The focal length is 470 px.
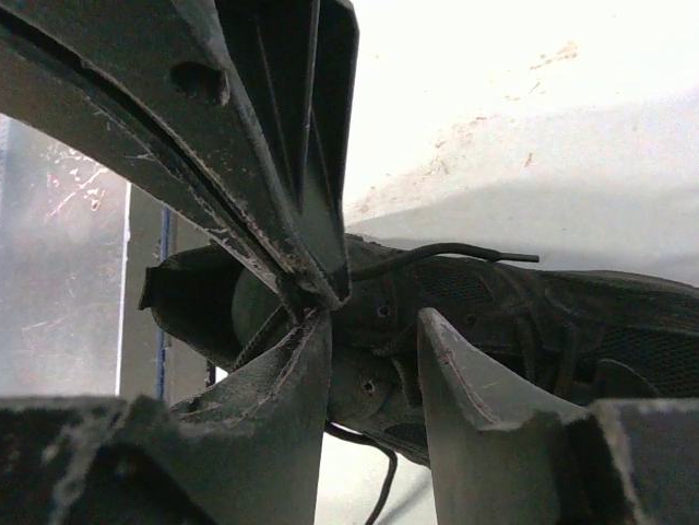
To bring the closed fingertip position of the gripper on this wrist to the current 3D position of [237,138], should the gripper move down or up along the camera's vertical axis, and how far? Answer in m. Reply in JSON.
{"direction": "up", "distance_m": 0.040}

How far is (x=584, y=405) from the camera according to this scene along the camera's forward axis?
0.454 ft

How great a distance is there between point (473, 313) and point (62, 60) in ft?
0.421

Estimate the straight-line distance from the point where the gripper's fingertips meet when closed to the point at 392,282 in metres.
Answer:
0.021

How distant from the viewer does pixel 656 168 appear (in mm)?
199

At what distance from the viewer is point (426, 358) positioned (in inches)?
5.27

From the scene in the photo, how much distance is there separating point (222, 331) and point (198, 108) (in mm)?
177

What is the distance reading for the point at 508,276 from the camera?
16.5cm

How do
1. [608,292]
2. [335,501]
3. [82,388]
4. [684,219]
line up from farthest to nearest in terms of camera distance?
[82,388] → [335,501] → [684,219] → [608,292]

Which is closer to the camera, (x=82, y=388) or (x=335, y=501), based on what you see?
(x=335, y=501)

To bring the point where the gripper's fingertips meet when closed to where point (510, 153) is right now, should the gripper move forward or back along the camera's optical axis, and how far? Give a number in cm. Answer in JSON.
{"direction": "forward", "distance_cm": 9.1}

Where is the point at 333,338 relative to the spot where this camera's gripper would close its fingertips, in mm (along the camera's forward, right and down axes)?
(13, -13, 8)

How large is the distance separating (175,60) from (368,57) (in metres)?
0.263

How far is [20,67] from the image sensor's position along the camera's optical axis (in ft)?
0.227

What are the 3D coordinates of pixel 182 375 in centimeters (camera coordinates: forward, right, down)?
(37.9, -13.1, 9.0)

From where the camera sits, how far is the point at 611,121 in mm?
212

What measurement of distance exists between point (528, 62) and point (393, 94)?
0.083 m

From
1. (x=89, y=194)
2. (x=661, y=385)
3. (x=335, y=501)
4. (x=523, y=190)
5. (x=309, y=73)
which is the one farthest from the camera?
(x=89, y=194)

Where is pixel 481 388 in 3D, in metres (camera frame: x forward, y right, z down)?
(0.083, 0.024, 0.023)

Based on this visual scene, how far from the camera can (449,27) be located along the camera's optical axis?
272 millimetres

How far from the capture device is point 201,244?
15.22 inches

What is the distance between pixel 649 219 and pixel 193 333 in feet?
0.695

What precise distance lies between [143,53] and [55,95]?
0.019 meters

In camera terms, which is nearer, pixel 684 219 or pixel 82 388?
pixel 684 219

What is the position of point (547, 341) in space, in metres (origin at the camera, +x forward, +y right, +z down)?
(0.146, 0.063, 0.025)

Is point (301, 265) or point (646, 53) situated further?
point (646, 53)

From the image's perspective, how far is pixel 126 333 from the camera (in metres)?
0.433
